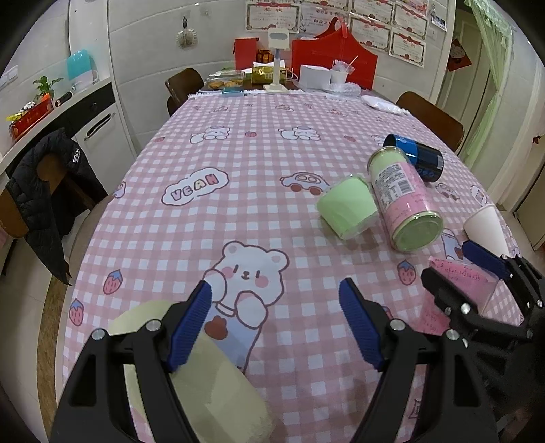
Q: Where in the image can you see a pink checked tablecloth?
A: (238, 191)
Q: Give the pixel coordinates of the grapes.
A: Not in this picture.
